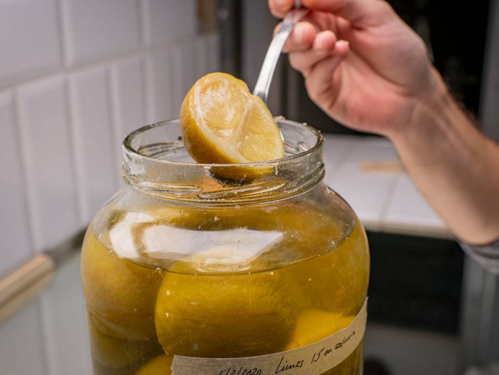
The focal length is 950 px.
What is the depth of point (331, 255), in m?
0.487
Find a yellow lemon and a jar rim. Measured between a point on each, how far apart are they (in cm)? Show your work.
Yellow lemon: pixel (224, 306), depth ≈ 45.8 cm
Jar rim: pixel (221, 179), depth ≈ 47.3 cm
Difference across the image ≈ 6.2 cm
Depth difference = 47.3 - 45.8 = 1.5 cm
Distance = √(difference across the image² + depth difference²) = √(6.2² + 1.5²) = 6.4 cm
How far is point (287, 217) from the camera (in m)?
0.497
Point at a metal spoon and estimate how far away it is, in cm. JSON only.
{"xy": [277, 50], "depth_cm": 60.5}
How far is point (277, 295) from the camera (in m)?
0.463
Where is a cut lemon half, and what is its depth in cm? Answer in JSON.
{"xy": [228, 123], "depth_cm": 48.9}
